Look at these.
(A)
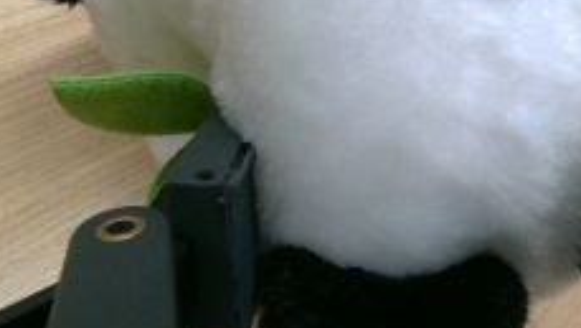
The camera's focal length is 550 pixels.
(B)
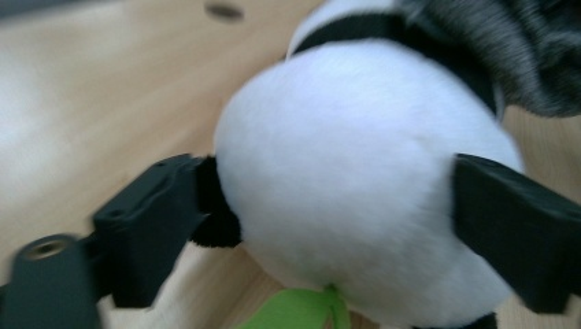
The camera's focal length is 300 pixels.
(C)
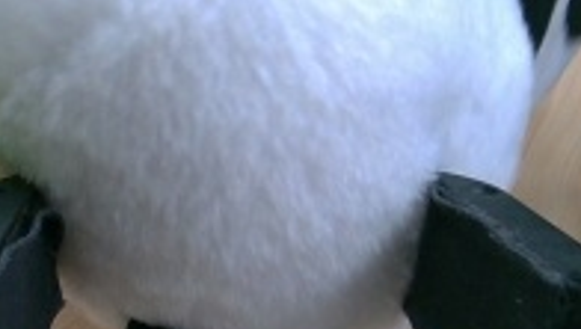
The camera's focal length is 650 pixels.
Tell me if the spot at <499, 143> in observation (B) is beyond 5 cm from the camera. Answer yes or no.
yes

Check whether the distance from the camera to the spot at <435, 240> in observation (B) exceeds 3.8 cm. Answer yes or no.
yes

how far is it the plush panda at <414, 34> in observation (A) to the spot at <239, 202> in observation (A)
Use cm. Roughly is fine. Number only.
3

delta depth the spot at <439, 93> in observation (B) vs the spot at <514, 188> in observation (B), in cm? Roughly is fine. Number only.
4

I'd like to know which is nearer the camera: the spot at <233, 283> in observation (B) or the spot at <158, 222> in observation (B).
spot at <158, 222> in observation (B)

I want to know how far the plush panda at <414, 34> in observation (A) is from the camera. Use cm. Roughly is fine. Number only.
8

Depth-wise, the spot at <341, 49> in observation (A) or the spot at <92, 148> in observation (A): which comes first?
spot at <341, 49> in observation (A)

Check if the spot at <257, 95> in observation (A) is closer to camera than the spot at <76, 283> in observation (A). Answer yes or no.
no

